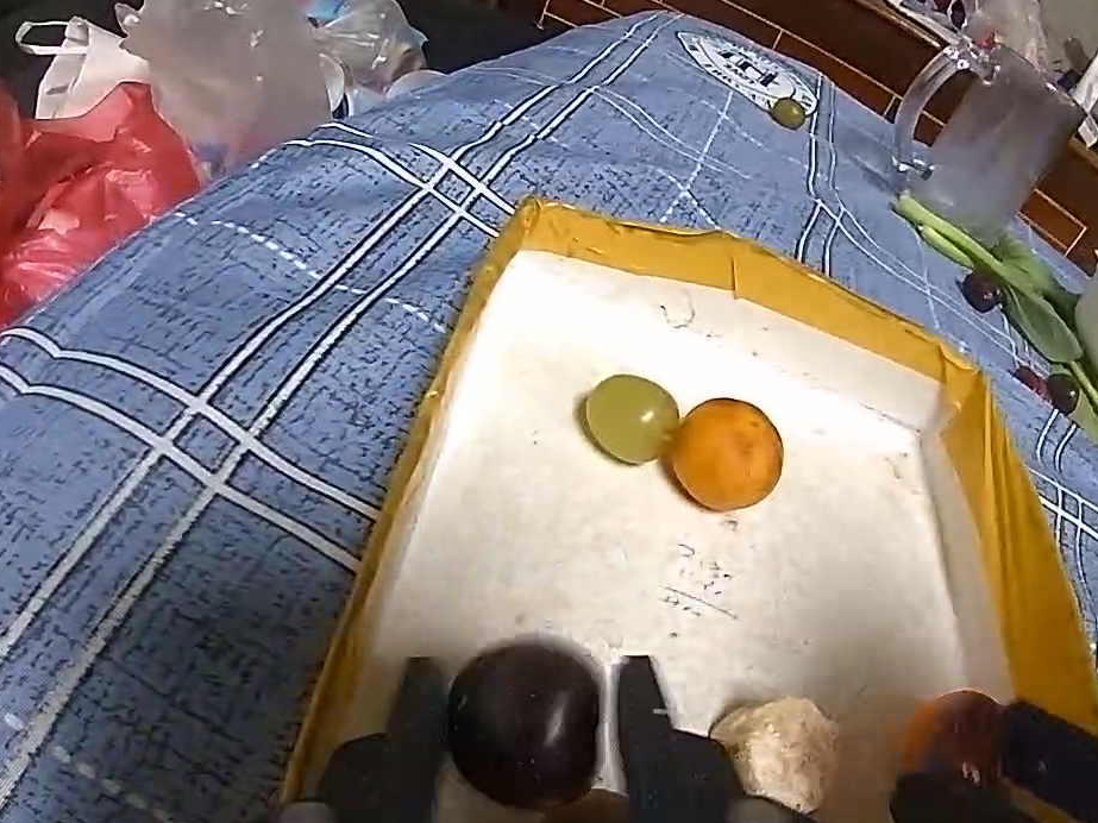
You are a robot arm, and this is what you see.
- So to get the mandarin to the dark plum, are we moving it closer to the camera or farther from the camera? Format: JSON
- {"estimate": "closer"}
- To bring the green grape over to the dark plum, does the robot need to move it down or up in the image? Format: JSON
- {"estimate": "down"}
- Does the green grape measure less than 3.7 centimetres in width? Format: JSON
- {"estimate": true}
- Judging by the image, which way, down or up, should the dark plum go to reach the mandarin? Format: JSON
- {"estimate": "up"}
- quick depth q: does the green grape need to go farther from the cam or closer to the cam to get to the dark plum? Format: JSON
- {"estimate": "closer"}
